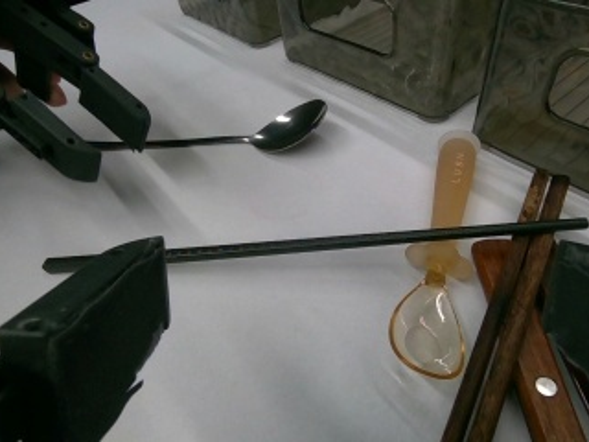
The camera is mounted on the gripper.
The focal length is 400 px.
Depth comparison of the riveted wooden handle seen at (534,378) and the translucent amber plastic spoon seen at (438,301): the farther is the translucent amber plastic spoon.
Depth comparison of the point at (138,41) and the point at (525,256): the farther is the point at (138,41).
Depth comparison of the point at (444,415) and the point at (264,220): the farther is the point at (264,220).
Depth comparison of the point at (142,402) and the point at (343,115): the farther is the point at (343,115).
The range from the camera to the point at (245,415) is 139 mm.
In the real scene, the translucent amber plastic spoon seen at (438,301) and the riveted wooden handle seen at (534,378) are separated by 39 mm, point to point.
